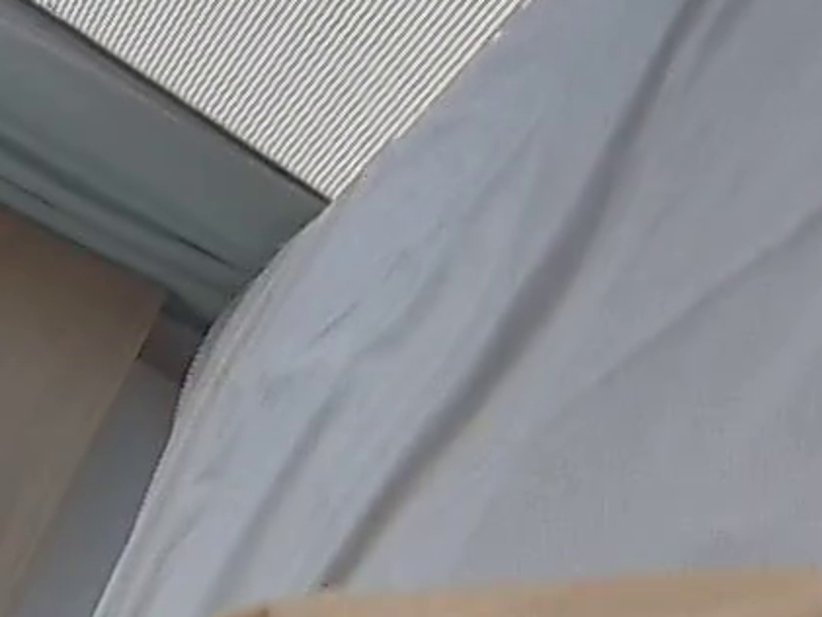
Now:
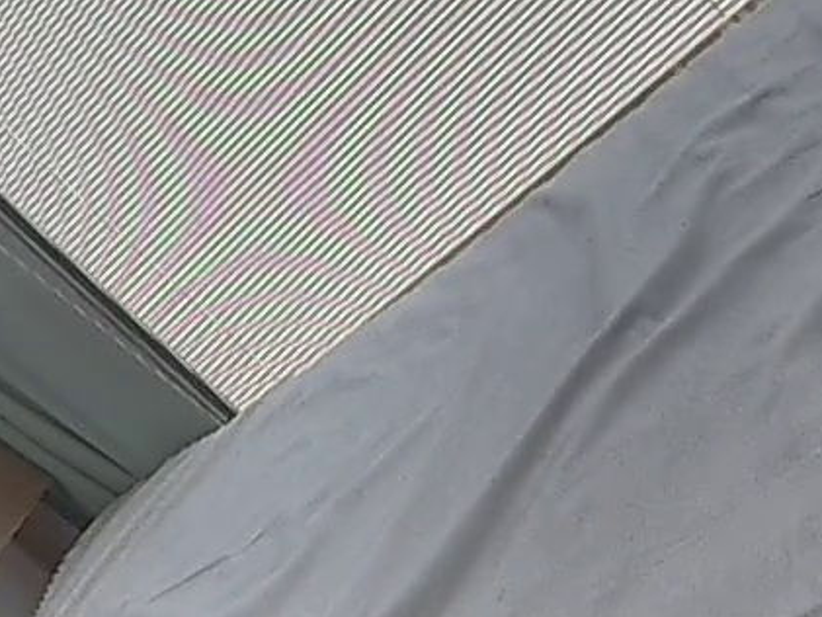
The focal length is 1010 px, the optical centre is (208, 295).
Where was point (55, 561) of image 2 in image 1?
[184, 364]
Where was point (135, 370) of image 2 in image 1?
[236, 170]
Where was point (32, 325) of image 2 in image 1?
[128, 142]
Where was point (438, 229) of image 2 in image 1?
out of view
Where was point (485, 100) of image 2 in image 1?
out of view
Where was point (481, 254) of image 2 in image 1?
out of view
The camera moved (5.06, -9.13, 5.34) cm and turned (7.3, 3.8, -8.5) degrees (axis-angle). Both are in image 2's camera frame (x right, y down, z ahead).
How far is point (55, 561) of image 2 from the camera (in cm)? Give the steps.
In image 1: (184, 364)
Lens distortion: small
Without the rotation = (184, 364) rotated by (-7.3, -3.8, 8.5) degrees = (96, 486)
Shift in y = 486 − 561 = -75 px
Pixels from centre = 486 − 295 = 191 px
Depth = (focal length × move down − pixels from centre × move ahead) / shift = (1010 × (-9.13) − 191 × 5.34) / (-75) = (-9221.3 − 1019.94) / (-75) = -10241.24 / (-75) = 136.5 cm
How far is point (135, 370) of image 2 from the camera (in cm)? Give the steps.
In image 1: (236, 170)
Lens distortion: small
Without the rotation = (236, 170) rotated by (-7.3, -3.8, 8.5) degrees = (178, 299)
Shift in y = 299 − 370 = -71 px
Pixels from centre = 299 − 295 = 4 px
Depth = (focal length × move down − pixels from centre × move ahead) / shift = (1010 × (-9.13) − 4 × 5.34) / (-71) = (-9221.3 − 21.36) / (-71) = -9242.66 / (-71) = 130.2 cm
